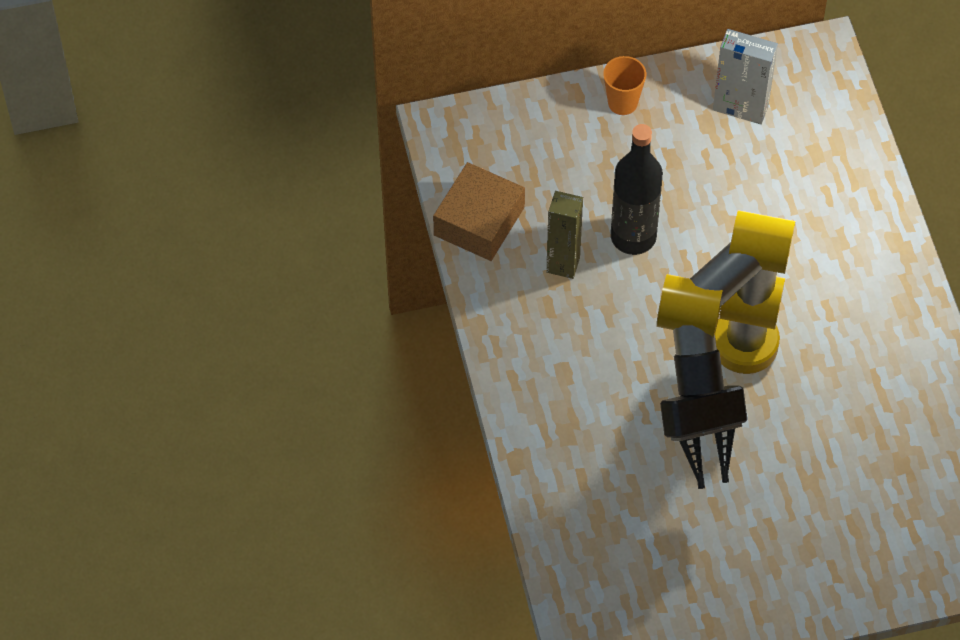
Which is nearer to us in this shot, the spot at (932,47) or the cup at (624,84)?
The cup at (624,84)
How far off is the box at (479,211) from whoever took this picture?
14.9 ft
closer to camera: the spot at (432,353) or the spot at (708,337)?
The spot at (708,337)
Who is nearer to the camera, the spot at (270,311) or the bottle at (636,196)?
The bottle at (636,196)
Estimate how far from the lens the spot at (242,482) is.
17.7 ft
need distance the bottle at (636,196) to the cup at (624,84)
1.2 ft
What distance is the spot at (542,128) from the camera at?
15.4 ft
What's the camera's distance to the spot at (727,323)?
14.7 ft
